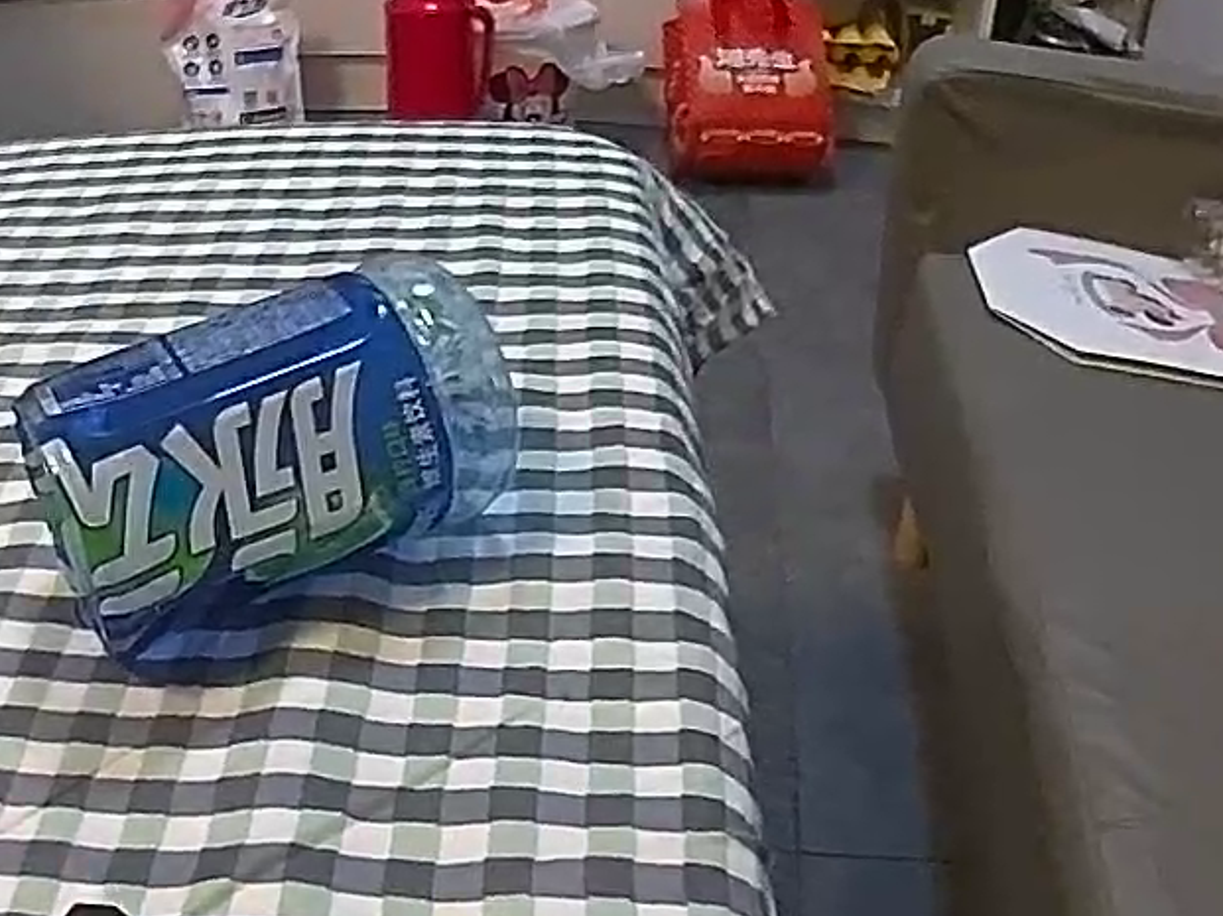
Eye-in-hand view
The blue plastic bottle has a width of 6.4 cm.
